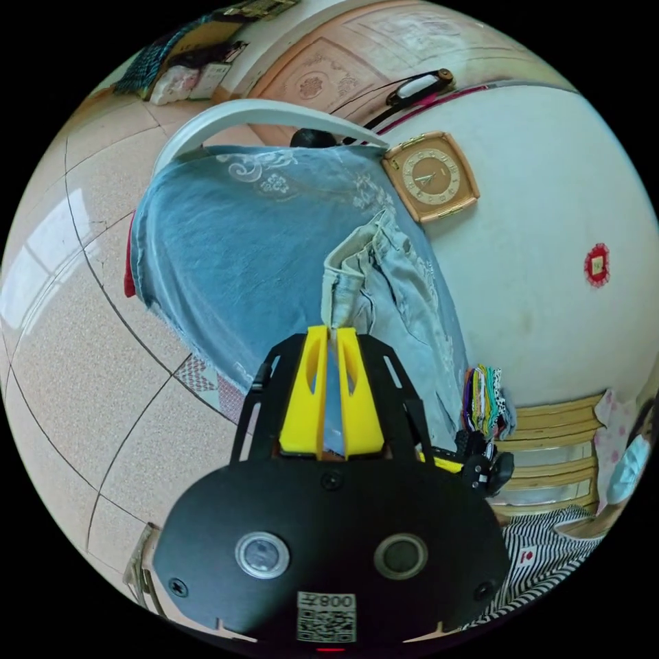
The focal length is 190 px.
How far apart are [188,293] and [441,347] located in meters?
1.038

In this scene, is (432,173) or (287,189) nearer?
(287,189)

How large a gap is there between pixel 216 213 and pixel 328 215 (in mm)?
264

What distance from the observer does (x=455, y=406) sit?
40.58 inches

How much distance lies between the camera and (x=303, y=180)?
0.365m

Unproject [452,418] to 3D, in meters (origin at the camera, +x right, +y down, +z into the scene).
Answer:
(0.705, 0.488, 0.944)

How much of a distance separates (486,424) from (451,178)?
1663 mm

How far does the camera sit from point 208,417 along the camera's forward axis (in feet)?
2.262

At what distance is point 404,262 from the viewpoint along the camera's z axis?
0.573m

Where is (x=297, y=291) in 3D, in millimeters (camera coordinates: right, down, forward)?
(-58, -74, 320)

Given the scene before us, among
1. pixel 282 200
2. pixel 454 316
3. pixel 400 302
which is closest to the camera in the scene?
pixel 282 200

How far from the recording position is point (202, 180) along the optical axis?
0.676 ft

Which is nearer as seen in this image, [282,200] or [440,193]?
[282,200]

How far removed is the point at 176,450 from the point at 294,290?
846mm

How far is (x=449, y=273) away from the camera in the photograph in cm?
112.7

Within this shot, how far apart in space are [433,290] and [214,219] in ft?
3.283

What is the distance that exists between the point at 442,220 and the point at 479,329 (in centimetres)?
89.5

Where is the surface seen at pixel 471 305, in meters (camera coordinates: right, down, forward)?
(1.017, -0.217, 1.187)

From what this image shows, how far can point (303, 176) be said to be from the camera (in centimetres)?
36.8

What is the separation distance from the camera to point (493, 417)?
1021 millimetres

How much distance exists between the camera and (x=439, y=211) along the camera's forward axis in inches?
32.55

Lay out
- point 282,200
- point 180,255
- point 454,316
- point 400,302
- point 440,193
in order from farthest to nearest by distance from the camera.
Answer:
point 454,316
point 440,193
point 400,302
point 282,200
point 180,255

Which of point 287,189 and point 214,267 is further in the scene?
point 287,189
